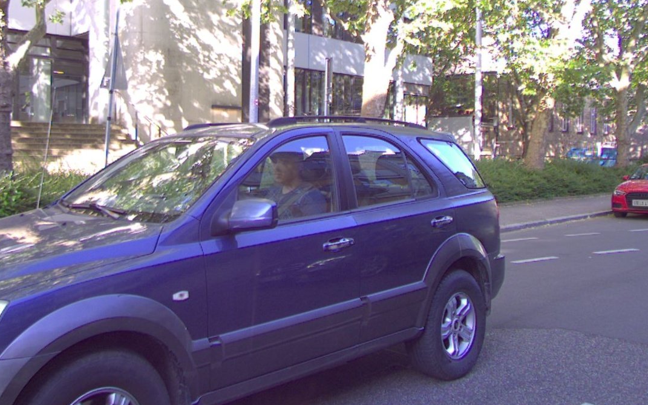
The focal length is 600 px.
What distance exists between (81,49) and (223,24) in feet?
19.2

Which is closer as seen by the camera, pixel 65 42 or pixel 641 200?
pixel 641 200

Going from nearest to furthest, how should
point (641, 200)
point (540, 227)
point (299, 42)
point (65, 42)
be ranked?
point (540, 227) → point (641, 200) → point (65, 42) → point (299, 42)

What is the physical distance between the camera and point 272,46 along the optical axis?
2162 cm

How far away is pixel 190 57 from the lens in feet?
62.1

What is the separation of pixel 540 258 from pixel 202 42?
1347 centimetres

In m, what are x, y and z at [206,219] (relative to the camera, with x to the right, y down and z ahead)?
(-0.92, 0.13, 4.61)

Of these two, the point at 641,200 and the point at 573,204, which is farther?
the point at 573,204

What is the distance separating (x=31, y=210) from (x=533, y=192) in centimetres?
1771

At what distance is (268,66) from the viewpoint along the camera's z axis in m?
21.5

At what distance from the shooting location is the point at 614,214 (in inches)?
671

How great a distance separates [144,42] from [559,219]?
12.6 metres

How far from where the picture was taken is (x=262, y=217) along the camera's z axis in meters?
3.89

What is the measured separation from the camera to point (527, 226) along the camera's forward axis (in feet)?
46.1

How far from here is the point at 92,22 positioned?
19322 millimetres

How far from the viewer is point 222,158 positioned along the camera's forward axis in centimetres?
320

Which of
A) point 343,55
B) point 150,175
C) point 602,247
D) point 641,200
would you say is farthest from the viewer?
point 343,55

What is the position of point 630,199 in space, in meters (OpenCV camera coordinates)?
(7.65, -0.13, 16.53)

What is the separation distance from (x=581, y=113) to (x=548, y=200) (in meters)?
47.5

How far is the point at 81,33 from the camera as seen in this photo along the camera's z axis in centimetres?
2091

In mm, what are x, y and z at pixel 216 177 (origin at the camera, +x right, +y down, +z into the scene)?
(-556, -125, 3051)

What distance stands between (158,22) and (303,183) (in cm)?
1615

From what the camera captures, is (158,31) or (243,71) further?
(243,71)
